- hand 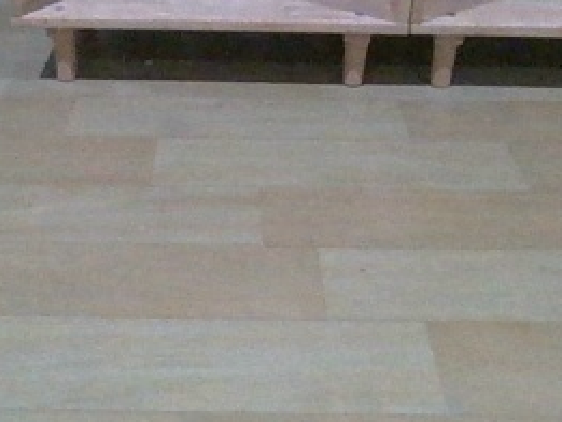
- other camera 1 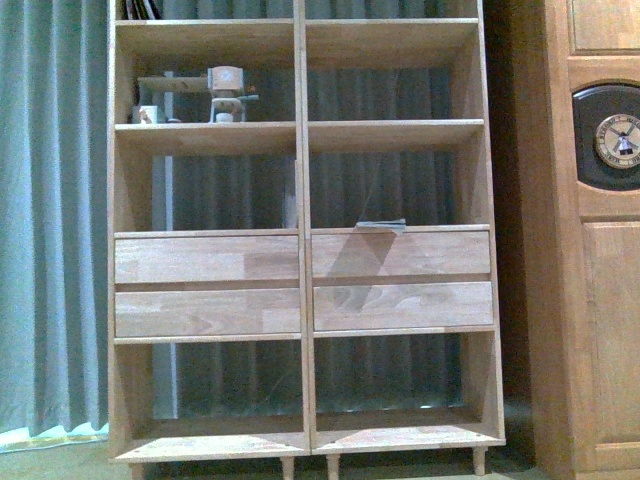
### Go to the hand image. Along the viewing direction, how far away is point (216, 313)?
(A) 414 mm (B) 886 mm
(B)

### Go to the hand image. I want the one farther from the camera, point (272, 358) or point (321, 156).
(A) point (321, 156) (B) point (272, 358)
(A)

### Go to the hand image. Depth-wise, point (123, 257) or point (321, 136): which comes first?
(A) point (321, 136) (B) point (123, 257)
(B)

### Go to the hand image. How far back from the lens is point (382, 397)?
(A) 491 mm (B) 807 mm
(B)

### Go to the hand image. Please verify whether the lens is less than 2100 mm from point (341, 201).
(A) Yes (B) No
(A)

